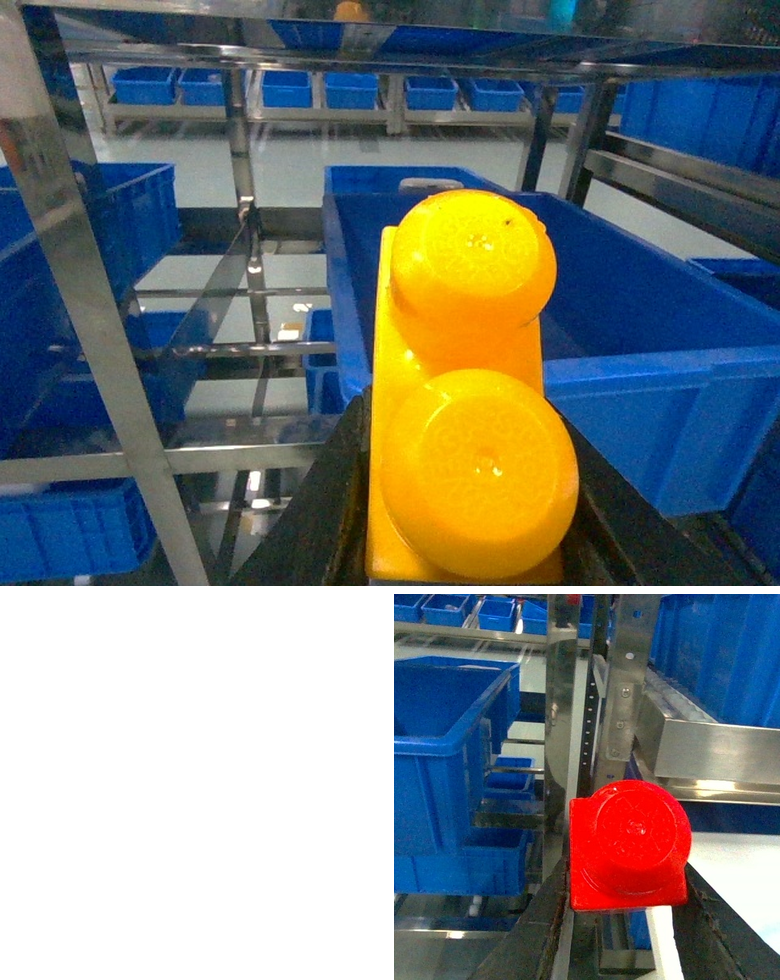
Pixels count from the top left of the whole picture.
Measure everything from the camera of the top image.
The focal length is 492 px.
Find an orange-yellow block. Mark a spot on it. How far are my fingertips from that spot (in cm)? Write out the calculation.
Where the fingertips would meet: pixel (442, 414), depth ≈ 10.0 cm
Orange-yellow block: pixel (470, 403), depth ≈ 6.5 cm
Forward = object depth − fingertip depth = 6.5 − 10.0 = -3.5 cm
Right of the fingertips ≈ 0.1 cm
Down from the fingertips ≈ -0.9 cm
Distance = √(forward² + right² + down²) = √((-3.5)² + 0.1² + (-0.9)²) = 3.6 cm
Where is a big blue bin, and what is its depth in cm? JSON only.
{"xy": [682, 366], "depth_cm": 30.8}
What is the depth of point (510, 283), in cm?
6.7
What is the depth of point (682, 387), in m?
0.308
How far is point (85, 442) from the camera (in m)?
0.459
